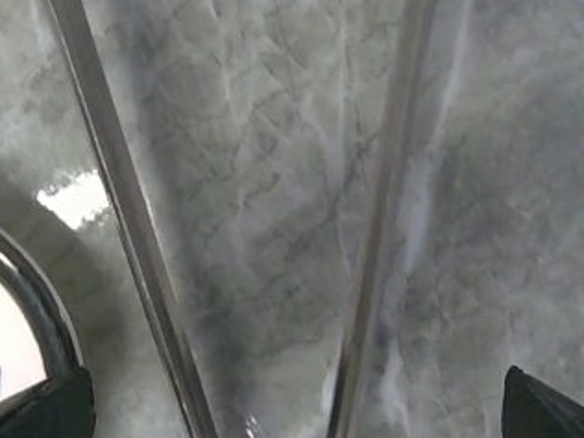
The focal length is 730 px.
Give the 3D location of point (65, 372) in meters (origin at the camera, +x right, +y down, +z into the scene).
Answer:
(-0.046, 0.031, 0.146)

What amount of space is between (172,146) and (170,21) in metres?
0.027

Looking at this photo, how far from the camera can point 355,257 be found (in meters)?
0.172

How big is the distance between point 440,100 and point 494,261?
4.0cm

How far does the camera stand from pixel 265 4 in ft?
0.543

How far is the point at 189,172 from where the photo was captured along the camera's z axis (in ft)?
0.560

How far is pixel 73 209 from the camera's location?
0.172 meters

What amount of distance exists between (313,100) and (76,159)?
56 millimetres

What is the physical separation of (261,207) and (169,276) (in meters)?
0.027

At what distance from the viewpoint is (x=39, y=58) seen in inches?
6.62

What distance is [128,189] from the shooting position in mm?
171

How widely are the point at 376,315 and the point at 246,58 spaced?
6.6cm

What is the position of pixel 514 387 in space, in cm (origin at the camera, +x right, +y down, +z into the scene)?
(4.3, 3.2, 13.5)

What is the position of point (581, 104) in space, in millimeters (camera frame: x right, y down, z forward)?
(66, -26, 166)

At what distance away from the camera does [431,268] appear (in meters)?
0.172

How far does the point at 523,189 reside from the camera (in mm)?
169

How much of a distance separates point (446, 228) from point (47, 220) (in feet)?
0.306

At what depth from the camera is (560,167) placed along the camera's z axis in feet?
0.552
